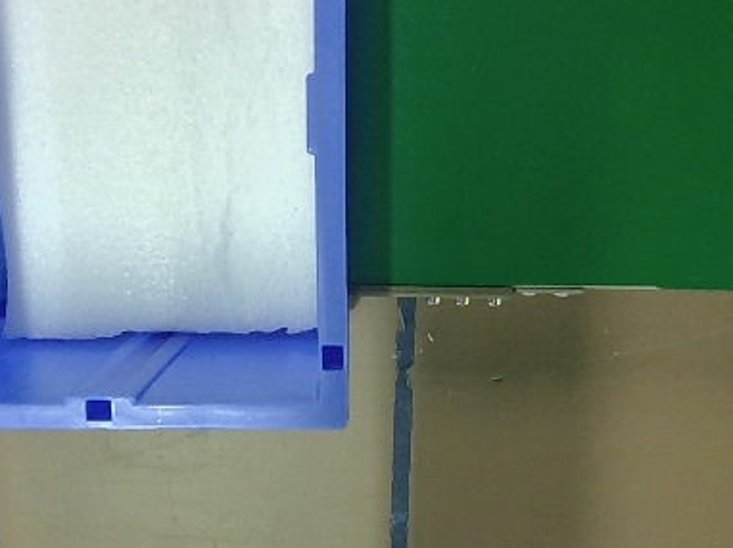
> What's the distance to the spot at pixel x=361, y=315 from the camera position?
0.489 meters
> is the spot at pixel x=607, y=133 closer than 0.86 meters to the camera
yep
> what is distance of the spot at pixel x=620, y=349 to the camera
0.495 meters
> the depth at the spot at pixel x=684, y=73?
0.406 meters
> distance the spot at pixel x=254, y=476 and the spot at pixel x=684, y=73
0.303 meters
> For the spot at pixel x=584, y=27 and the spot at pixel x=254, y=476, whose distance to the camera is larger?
the spot at pixel x=254, y=476
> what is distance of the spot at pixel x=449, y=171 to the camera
0.407 meters
